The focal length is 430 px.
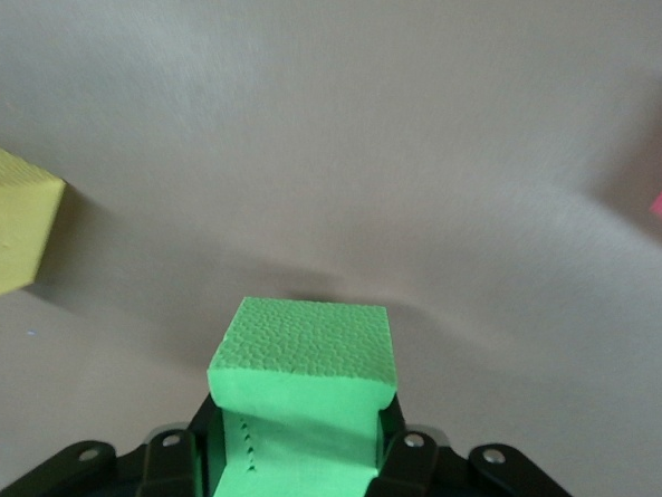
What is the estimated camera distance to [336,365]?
13.4cm

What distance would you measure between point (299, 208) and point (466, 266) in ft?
0.292

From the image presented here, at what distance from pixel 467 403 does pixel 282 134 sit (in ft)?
0.565

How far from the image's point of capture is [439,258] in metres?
0.219

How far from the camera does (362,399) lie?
13.1 cm

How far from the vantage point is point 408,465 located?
0.341 feet

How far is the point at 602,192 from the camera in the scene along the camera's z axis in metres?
0.207

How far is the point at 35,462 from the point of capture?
25.9cm

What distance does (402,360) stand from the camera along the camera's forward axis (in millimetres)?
231

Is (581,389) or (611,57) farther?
(581,389)

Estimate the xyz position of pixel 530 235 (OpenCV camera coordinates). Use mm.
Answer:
(99, -7, 214)

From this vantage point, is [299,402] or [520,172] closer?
[299,402]

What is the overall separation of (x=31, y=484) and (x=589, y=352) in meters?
0.240

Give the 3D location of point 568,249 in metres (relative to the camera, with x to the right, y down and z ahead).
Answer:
(0.118, 0.001, 0.214)

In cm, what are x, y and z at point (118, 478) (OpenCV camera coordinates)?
(-5.3, 5.7, 10.6)

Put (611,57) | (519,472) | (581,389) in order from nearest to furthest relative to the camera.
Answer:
(519,472), (611,57), (581,389)

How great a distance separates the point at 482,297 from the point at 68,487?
18.8 cm

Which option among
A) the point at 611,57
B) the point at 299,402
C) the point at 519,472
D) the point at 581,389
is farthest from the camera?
the point at 581,389

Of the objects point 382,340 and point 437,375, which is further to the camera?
point 437,375

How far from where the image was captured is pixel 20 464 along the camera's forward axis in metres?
0.260

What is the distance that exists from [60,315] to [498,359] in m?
0.240

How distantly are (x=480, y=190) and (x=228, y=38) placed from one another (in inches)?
5.52

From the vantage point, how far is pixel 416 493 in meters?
0.087
